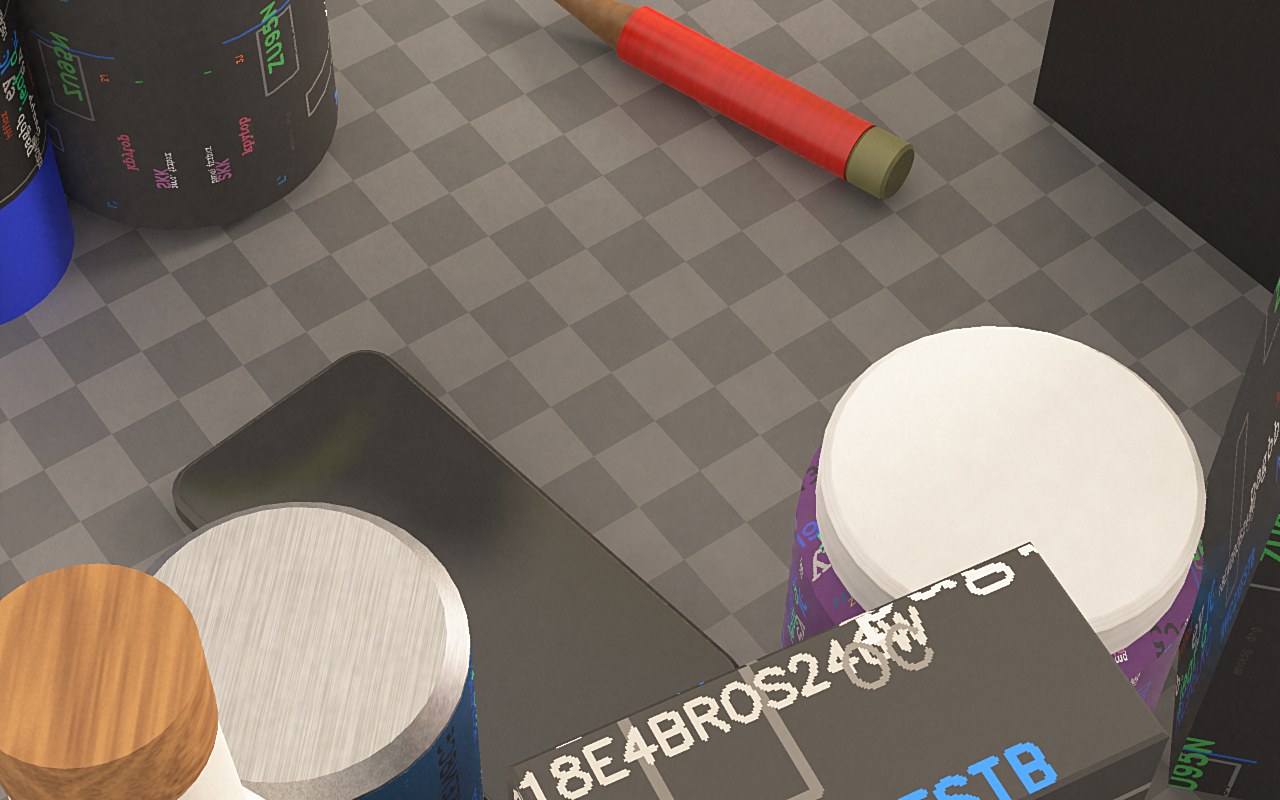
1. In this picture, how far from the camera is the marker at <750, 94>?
26.0 inches
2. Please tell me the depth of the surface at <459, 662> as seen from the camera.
16.9 inches
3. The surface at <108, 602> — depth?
12.0 inches
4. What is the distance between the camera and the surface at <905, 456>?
17.4 inches
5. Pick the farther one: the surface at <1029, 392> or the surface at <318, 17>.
the surface at <318, 17>
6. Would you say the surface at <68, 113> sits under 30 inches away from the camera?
yes
